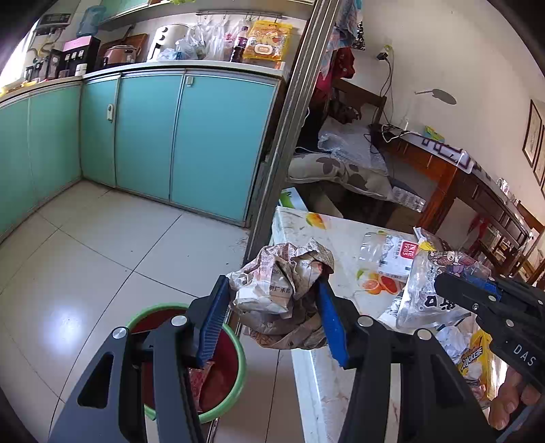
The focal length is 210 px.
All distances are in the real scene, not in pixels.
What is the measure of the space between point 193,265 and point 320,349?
0.711 m

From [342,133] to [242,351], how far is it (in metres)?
0.988

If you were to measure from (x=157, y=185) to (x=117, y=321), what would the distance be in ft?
2.412

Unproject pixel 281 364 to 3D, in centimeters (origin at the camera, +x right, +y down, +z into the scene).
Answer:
(2.5, 42.0, 55.6)

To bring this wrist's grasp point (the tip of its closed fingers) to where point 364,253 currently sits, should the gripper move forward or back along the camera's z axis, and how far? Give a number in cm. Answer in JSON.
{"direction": "forward", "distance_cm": 13.9}

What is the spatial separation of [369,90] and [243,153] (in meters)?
0.943

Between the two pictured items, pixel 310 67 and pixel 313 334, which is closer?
pixel 313 334

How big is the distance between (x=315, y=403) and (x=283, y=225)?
0.269 metres

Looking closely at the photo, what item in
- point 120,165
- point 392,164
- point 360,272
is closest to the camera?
point 360,272

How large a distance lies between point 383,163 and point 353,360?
964 millimetres

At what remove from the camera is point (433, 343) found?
5.4 centimetres

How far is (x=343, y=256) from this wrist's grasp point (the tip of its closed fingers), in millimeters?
224

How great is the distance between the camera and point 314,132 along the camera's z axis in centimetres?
92.2

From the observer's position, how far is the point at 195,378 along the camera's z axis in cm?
42.1

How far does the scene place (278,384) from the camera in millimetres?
498

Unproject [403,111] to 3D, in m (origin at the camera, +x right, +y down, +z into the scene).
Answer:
(0.878, -0.792, 1.040)

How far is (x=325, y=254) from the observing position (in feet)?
0.406

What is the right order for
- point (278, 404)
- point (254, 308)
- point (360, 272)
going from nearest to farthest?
point (254, 308) → point (360, 272) → point (278, 404)

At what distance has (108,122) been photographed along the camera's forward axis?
781 mm

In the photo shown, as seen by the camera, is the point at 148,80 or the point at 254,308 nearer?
the point at 254,308

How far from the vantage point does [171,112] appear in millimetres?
767

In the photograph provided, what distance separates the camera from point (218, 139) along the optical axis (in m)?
0.829

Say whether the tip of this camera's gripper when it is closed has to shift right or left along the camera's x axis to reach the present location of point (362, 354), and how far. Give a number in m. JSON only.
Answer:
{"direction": "right", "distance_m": 0.033}

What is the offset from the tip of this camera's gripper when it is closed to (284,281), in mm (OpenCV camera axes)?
(6, -9, -30)

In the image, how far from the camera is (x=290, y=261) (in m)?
0.112

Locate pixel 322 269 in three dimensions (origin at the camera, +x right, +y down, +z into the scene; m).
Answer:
(0.028, 0.022, 0.115)

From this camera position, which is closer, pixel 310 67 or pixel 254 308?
pixel 254 308
